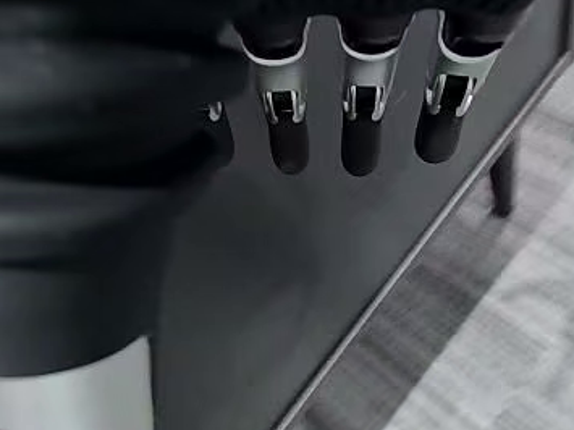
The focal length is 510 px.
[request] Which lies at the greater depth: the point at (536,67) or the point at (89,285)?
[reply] the point at (536,67)
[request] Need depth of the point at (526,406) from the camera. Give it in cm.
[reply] approx. 49.1 centimeters
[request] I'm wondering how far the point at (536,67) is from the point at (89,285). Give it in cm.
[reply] approx. 36.9 centimeters
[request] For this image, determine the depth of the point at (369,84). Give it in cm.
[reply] approx. 15.0 centimeters
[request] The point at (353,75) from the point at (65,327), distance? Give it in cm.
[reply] approx. 11.0 centimeters
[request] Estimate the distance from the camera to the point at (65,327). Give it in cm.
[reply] approx. 6.3 centimeters
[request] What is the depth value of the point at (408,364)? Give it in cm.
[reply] approx. 55.8 centimeters
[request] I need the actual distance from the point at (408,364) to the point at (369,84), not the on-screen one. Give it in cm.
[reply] approx. 47.0 centimeters
